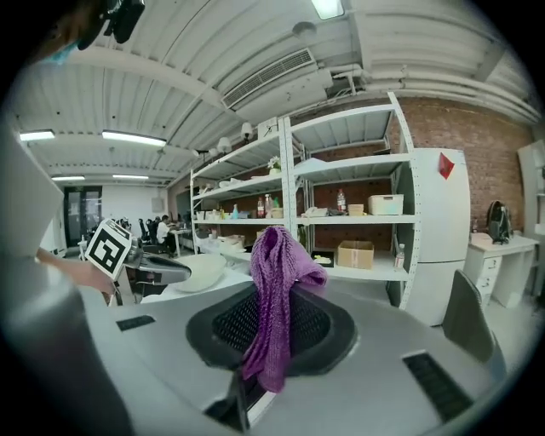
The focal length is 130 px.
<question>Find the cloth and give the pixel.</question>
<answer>(274, 298)</answer>
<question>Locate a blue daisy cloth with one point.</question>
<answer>blue daisy cloth not visible</answer>
